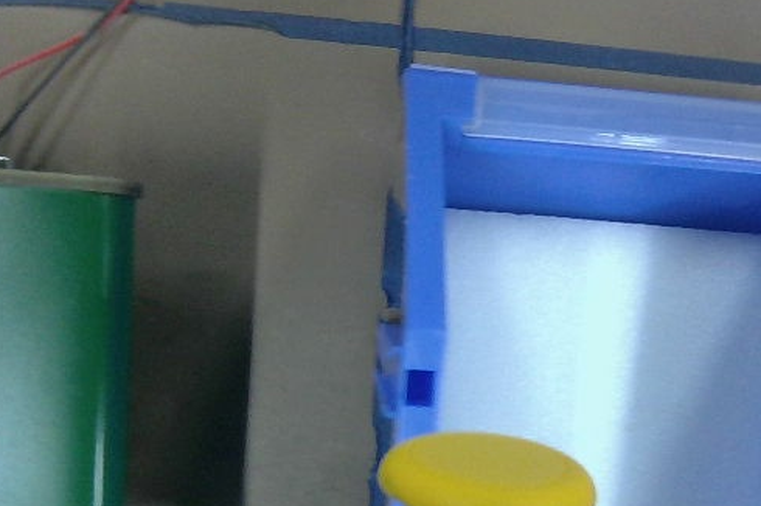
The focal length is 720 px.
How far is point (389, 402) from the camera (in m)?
0.23
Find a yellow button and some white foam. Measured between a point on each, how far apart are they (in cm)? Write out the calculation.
Yellow button: at (500, 488), depth: about 13.3 cm
White foam: at (635, 348), depth: about 31.8 cm
Difference across the image: about 8.5 cm
Depth difference = 31.8 - 13.3 = 18.5 cm
Total distance = sqrt(difference across the image^2 + depth difference^2) = sqrt(8.5^2 + 18.5^2) = 20.4 cm
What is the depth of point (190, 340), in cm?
32.8
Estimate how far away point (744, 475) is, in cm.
32.9
